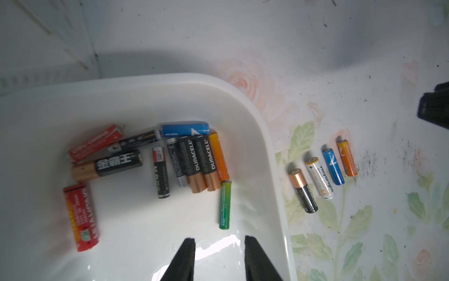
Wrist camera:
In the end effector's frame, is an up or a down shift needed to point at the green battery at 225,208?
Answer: down
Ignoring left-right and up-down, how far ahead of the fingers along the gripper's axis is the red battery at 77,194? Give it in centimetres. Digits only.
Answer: 2.9
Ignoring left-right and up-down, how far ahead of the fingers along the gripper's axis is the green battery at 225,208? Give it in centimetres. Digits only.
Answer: 4.7
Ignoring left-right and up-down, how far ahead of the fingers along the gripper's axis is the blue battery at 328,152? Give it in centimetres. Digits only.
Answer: 9.9
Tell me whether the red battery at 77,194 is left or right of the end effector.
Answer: left
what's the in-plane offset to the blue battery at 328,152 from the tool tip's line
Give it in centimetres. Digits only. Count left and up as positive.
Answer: [-12.6, 0.2]
